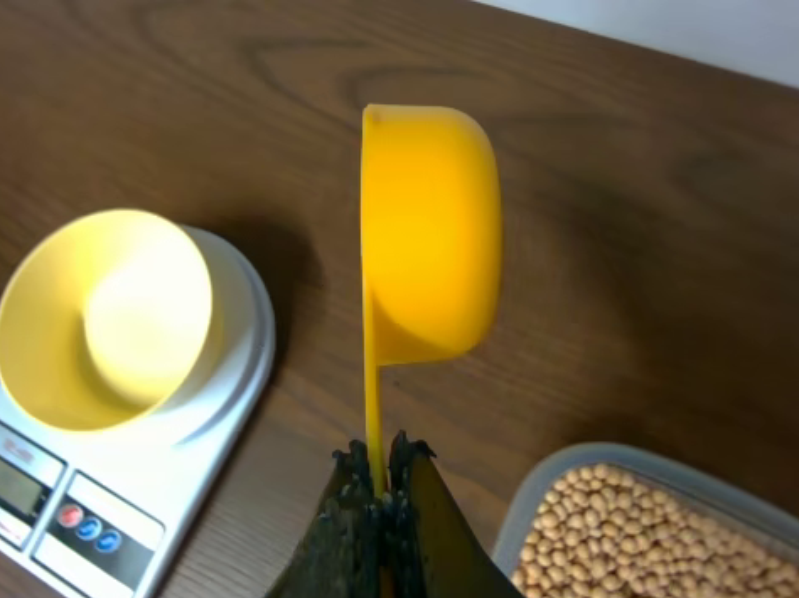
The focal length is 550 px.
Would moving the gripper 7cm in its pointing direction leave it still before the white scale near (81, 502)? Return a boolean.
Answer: true
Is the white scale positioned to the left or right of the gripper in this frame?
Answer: left
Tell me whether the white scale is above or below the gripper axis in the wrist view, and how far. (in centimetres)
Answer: down: 16.4
